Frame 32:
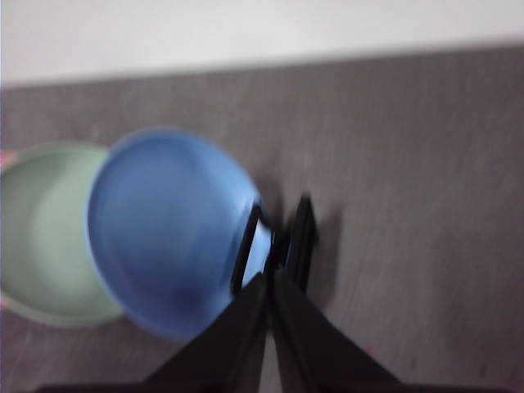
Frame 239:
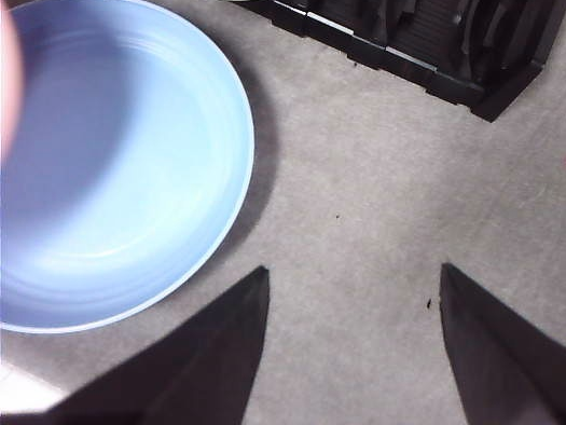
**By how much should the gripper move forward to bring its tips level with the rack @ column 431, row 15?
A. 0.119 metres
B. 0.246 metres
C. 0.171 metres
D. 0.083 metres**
B

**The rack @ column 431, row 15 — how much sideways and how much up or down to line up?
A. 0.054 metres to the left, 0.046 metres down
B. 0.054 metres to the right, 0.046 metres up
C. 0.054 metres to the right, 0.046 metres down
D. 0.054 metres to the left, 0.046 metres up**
B

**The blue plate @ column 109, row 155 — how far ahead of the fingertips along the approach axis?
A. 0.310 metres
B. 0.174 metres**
B

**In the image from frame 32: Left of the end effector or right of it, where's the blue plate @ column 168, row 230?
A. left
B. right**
A

